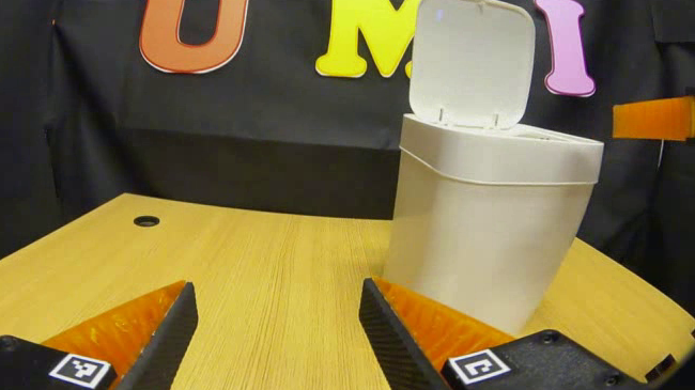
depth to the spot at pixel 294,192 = 71.4 cm
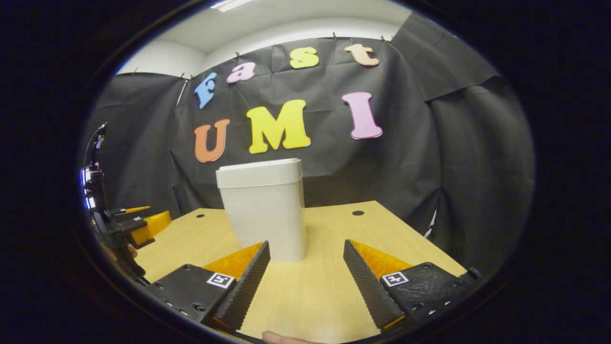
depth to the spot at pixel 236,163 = 83.9 cm
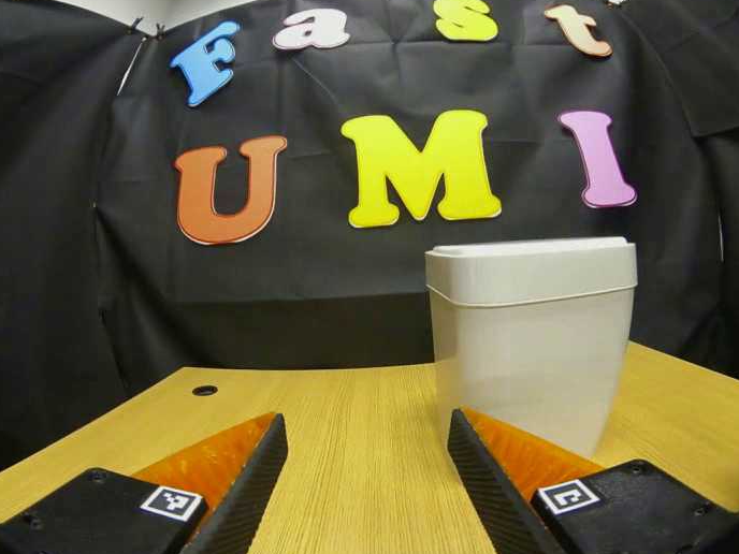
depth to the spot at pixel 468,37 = 67.7 cm
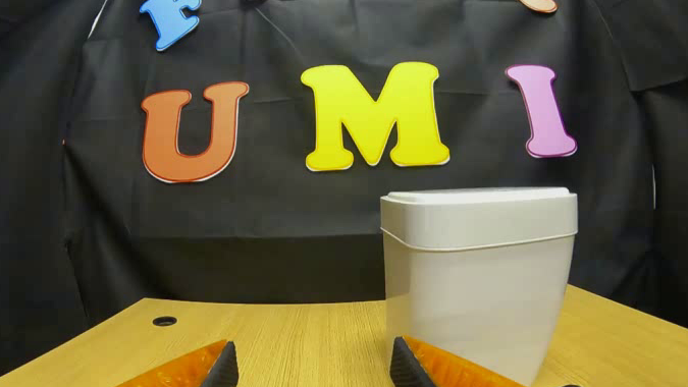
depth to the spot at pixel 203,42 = 71.7 cm
